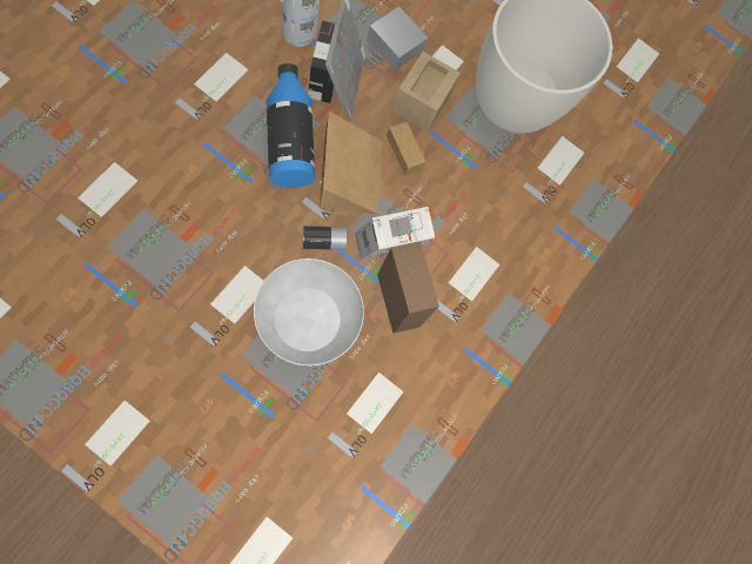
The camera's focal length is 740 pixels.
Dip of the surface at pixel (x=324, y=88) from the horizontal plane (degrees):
90°
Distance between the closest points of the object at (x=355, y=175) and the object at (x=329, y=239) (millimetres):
32 millimeters
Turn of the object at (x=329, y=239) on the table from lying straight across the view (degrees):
1°
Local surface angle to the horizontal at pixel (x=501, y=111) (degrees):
81°
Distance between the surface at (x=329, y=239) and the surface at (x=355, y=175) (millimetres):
103 millimeters
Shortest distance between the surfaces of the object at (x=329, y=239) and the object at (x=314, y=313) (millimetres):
34 millimeters
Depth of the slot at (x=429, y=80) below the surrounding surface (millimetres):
14 millimeters
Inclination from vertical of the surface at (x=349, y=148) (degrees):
49°
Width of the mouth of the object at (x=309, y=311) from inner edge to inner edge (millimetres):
145 millimeters
